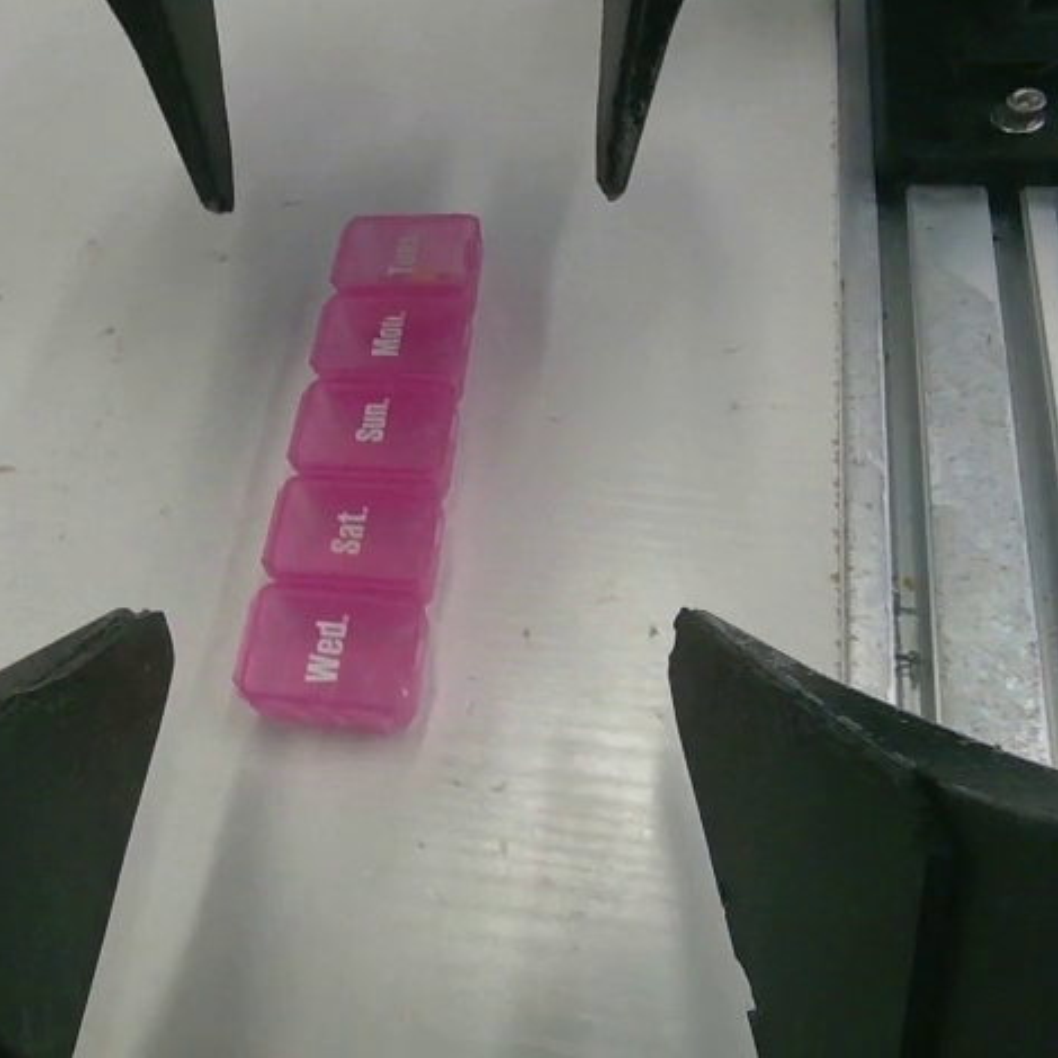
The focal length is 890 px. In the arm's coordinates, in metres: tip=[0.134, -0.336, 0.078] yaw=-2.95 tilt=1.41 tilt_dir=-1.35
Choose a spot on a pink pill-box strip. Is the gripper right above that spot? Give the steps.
Pink pill-box strip: at (334, 642)
Going straight down, the gripper lands at: (461, 736)
Gap right in the picture: about -0.024 m
Gap up in the picture: about 0.014 m
Picture right, in the arm's axes = (cos(yaw), sin(yaw)) = (cos(-2.95), sin(-2.95)) = (-0.982, -0.190)
Picture up, in the arm's axes = (-sin(yaw), cos(yaw)) = (0.190, -0.982)
Move = gap right * picture right + gap up * picture up = -0.024 * (-0.982, -0.190) + 0.014 * (0.190, -0.982) = (0.026, -0.009) m
New position = tip + move = (0.134, -0.336) + (0.026, -0.009) = (0.160, -0.345) m
Distance to move = sqrt(0.026^2 + (-0.009)^2) = 0.028 m
Lined up (within 0.02 m)? 0.028 >= 0.02, so no
